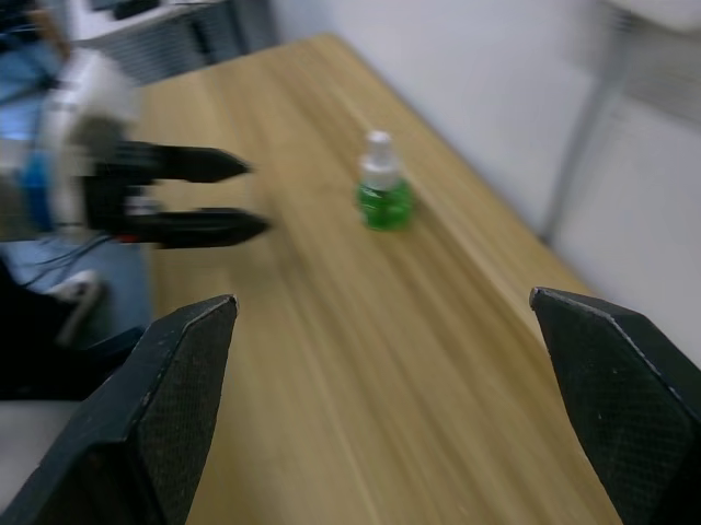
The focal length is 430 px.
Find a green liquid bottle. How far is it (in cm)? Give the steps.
Location: (383, 191)
Opposite edges: (384, 132), (384, 230)
Span in the image = 230 - 132 = 98 px
Physical span ~ 7.6 cm
Depth = focal length * physical span / span in the image = 430 * 7.6 / 98 = 33.3 cm
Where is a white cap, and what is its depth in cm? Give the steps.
Location: (380, 163)
Opposite edges: (381, 131), (381, 189)
Span in the image = 189 - 131 = 58 px
Physical span ~ 4.3 cm
Depth = focal length * physical span / span in the image = 430 * 4.3 / 58 = 31.9 cm
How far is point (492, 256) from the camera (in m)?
0.32
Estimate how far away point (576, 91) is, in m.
0.25
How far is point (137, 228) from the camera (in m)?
0.26
